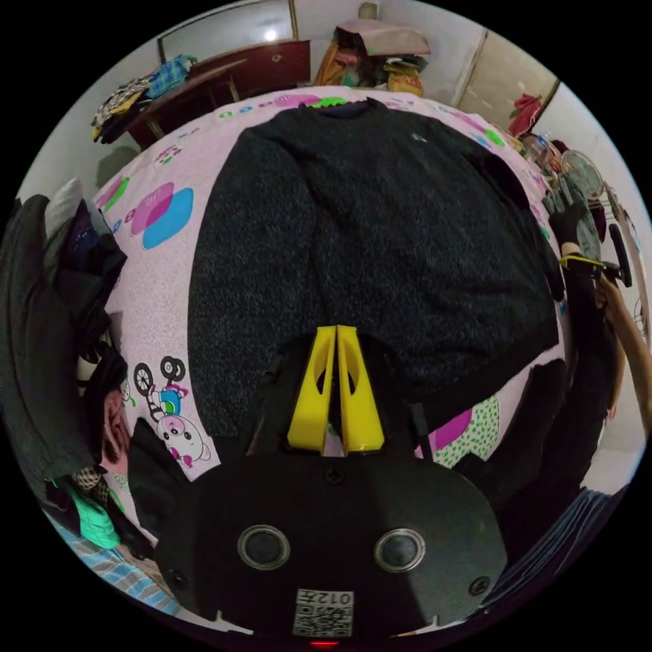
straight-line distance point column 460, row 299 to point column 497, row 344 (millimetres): 101
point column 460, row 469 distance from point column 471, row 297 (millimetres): 287
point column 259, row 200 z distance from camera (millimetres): 250
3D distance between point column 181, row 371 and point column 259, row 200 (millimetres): 292
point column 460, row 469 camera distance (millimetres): 226
